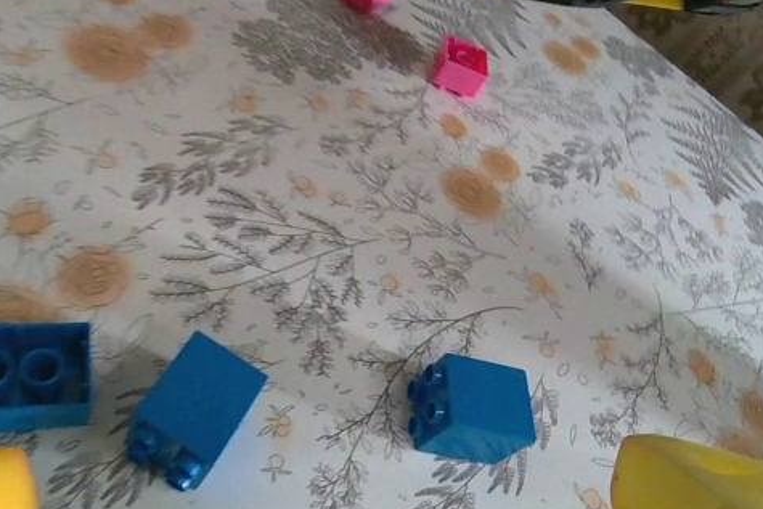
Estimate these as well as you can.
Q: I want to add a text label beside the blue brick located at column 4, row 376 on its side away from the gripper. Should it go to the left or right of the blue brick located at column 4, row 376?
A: left
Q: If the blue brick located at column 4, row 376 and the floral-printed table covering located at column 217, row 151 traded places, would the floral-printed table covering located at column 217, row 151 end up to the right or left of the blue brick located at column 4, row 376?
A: left
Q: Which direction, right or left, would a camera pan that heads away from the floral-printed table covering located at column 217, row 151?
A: right
